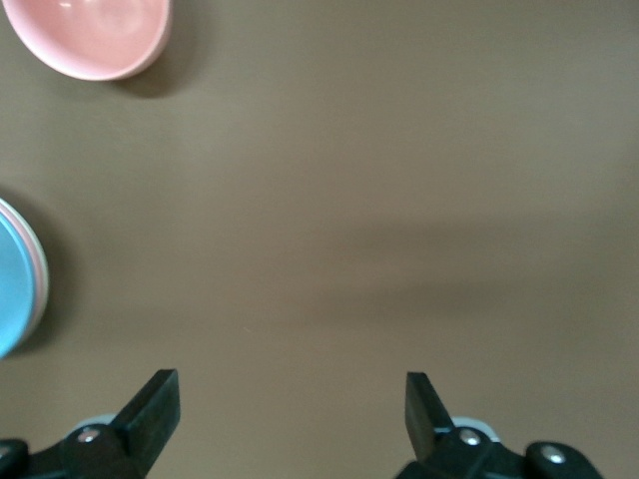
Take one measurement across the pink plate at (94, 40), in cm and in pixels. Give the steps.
True size ≈ 12.5 cm
Edge pixels: (22, 40), (167, 40)
Size in the image = 167 − 22 = 145 px
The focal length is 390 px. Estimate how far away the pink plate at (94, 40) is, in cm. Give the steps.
Distance = focal length × true size / size in the image = 390 × 12.5 / 145 = 33.6 cm
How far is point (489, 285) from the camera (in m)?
0.437
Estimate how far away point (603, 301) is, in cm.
44.6
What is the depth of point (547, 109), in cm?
40.4
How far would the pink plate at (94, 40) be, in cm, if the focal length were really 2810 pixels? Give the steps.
Distance = focal length × true size / size in the image = 2810 × 12.5 / 145 = 242.2 cm
